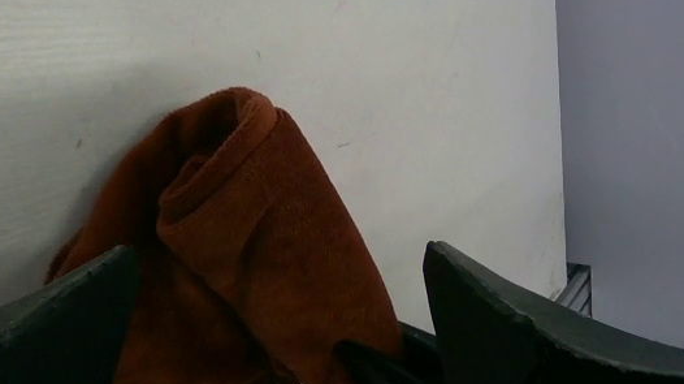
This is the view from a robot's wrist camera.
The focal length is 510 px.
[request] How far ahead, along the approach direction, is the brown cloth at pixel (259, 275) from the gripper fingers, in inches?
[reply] 0.9 inches
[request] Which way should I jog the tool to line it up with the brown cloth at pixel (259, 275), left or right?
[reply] Left
